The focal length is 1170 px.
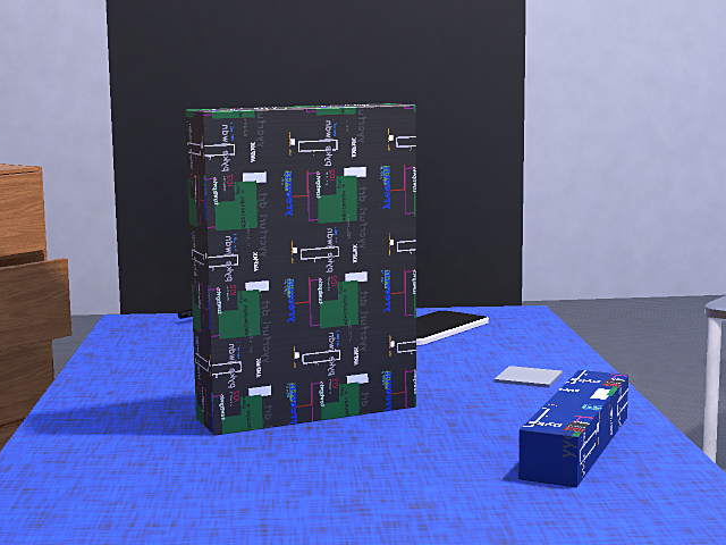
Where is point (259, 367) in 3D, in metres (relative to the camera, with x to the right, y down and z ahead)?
(-0.093, 0.085, 1.046)

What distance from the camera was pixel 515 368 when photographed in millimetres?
1248

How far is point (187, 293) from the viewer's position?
1.79 m

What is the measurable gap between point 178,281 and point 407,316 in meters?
0.75

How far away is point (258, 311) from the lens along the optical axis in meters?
1.04

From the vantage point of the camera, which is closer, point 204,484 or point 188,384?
point 204,484

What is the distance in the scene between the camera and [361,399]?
109.5cm

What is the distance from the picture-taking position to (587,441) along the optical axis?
0.93 meters

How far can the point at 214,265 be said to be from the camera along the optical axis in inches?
39.92

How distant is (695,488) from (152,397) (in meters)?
0.53

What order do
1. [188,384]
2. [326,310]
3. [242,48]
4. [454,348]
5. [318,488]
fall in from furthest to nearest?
[242,48] > [454,348] > [188,384] > [326,310] > [318,488]

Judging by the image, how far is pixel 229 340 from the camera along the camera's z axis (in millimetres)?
1030

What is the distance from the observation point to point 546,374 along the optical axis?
122.4cm

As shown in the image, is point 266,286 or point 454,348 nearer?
point 266,286

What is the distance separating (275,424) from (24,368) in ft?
4.27

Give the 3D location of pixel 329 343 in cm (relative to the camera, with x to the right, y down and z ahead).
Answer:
(-3.1, 6.5, 107.2)

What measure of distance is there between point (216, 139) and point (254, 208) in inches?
2.75
